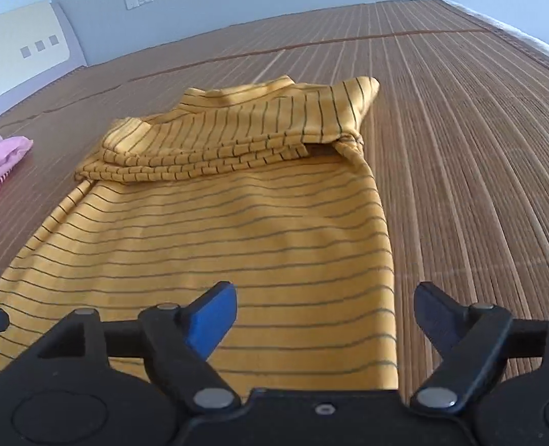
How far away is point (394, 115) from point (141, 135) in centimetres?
28.8

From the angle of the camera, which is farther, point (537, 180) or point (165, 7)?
point (165, 7)

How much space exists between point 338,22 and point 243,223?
3.129 ft

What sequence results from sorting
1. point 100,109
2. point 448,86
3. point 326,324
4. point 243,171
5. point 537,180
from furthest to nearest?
point 100,109 → point 448,86 → point 243,171 → point 537,180 → point 326,324

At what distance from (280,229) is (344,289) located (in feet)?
0.248

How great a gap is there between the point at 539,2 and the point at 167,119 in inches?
70.47

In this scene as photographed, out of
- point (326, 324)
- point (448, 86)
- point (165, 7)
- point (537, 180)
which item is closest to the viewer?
point (326, 324)

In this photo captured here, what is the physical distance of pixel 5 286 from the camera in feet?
0.952

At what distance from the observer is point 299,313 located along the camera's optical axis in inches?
8.29

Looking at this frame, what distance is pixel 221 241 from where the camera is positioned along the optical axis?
11.04 inches

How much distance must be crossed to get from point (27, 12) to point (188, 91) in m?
1.823

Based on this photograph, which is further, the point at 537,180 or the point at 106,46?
the point at 106,46

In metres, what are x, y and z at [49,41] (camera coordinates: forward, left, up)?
(1.622, 1.266, 0.942)

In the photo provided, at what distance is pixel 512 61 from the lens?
462mm

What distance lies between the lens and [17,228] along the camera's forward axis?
15.71 inches

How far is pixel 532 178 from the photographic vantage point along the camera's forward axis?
0.790 ft

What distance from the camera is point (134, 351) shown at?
0.083 metres

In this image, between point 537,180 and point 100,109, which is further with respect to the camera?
point 100,109

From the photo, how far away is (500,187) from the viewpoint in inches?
9.53

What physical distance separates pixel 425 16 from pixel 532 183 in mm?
906

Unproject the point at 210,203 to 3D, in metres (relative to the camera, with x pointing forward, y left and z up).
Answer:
(0.324, 0.055, 0.017)

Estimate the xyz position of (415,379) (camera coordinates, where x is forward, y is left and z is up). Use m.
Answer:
(0.157, -0.063, -0.074)

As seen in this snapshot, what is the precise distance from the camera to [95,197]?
371 mm
